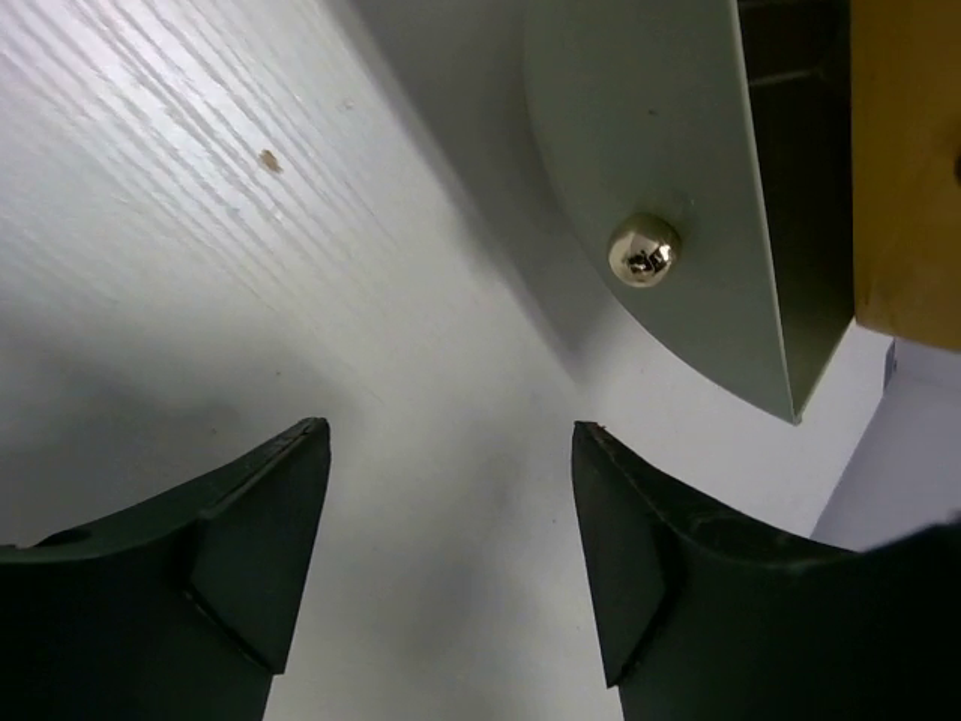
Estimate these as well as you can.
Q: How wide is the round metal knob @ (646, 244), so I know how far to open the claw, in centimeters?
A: ~2.1 centimeters
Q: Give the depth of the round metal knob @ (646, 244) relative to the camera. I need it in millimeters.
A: ~183 millimeters
